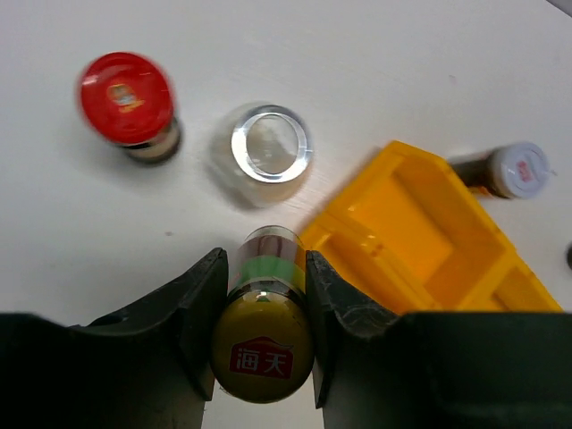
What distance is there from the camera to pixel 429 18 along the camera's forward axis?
448 millimetres

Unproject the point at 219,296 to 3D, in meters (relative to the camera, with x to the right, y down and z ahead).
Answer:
(-0.021, 0.028, 0.125)

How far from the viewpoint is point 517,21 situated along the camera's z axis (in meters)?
0.477

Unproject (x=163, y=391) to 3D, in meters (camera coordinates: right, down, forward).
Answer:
(-0.023, 0.034, 0.069)

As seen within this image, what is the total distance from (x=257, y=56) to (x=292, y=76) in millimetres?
45

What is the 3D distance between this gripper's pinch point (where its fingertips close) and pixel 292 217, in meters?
0.263

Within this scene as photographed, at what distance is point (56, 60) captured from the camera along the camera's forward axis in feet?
1.165

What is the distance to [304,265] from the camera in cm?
15.0

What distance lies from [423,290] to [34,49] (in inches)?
18.41

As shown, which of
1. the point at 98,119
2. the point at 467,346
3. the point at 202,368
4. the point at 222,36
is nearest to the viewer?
the point at 467,346

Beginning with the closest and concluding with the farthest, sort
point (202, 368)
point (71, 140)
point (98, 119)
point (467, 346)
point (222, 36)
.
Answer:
point (467, 346), point (202, 368), point (98, 119), point (71, 140), point (222, 36)

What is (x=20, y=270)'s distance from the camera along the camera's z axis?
0.350 meters

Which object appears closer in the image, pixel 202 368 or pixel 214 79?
pixel 202 368

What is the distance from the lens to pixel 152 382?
0.063 meters

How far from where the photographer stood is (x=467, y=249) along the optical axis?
1.409 ft

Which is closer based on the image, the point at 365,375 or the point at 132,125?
the point at 365,375

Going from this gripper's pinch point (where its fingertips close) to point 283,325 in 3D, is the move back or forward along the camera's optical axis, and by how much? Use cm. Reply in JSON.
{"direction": "back", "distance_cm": 4.8}

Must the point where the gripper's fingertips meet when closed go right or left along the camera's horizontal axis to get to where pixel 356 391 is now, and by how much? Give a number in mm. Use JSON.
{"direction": "right", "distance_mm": 19}

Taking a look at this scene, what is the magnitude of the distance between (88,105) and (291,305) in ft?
0.715

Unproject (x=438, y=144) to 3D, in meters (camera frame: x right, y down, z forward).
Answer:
(0.206, -0.095, 0.453)

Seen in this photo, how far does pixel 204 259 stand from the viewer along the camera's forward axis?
129mm

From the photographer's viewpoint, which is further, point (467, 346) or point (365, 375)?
point (365, 375)

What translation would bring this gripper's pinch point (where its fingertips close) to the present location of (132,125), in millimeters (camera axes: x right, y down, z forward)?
(-98, -82, 98)

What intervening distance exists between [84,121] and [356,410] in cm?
39.0

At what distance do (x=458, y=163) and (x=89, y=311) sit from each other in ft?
1.505

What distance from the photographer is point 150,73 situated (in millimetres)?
249

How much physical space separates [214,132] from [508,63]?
412 mm
